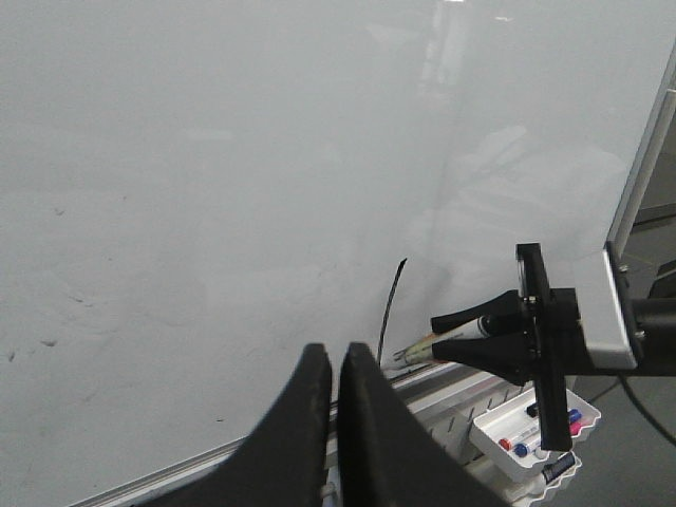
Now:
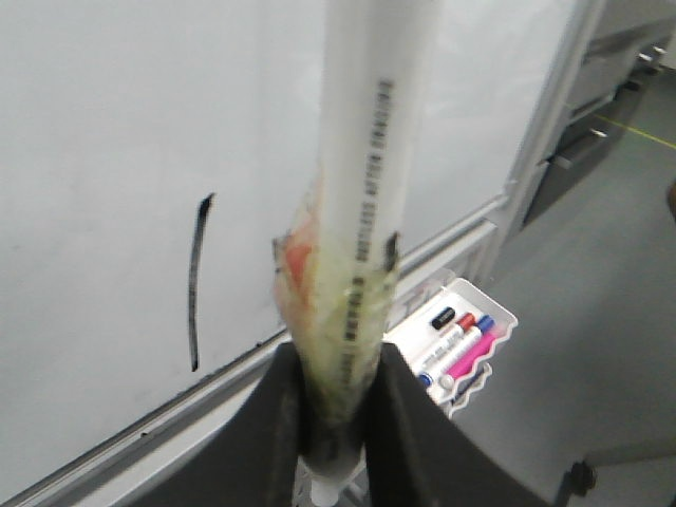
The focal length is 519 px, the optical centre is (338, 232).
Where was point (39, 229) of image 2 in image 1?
[344, 260]
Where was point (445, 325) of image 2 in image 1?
[538, 413]
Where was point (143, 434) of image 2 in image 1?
hidden
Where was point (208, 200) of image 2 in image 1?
[404, 261]
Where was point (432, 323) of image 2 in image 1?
[527, 410]
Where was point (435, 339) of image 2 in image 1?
[531, 421]
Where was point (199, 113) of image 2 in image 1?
[408, 216]
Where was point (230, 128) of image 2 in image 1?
[419, 225]
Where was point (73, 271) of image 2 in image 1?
[348, 285]
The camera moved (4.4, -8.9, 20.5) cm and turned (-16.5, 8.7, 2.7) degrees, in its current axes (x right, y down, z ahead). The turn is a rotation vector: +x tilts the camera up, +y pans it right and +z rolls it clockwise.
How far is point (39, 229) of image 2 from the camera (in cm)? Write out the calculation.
Same point in image 1: (344, 260)
Lens distortion: small
Without the rotation = (344, 260) rotated by (16.5, -8.7, -2.7) degrees = (261, 109)
Shift in x = 261 − 39 = 222 px
Pixels from centre = 261 − 338 = -77 px
Depth = (focal length × move right − pixels from centre × move ahead) ÷ shift = (519 × 4.4 − (-77) × 20.5) ÷ 222 = (2283.6 − (-1578.5)) ÷ 222 = 3862.1 ÷ 222 = 17.4 cm
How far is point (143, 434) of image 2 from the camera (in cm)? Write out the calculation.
Same point in image 1: hidden, so can't triangulate
Estimated depth ≈ 28.4 cm
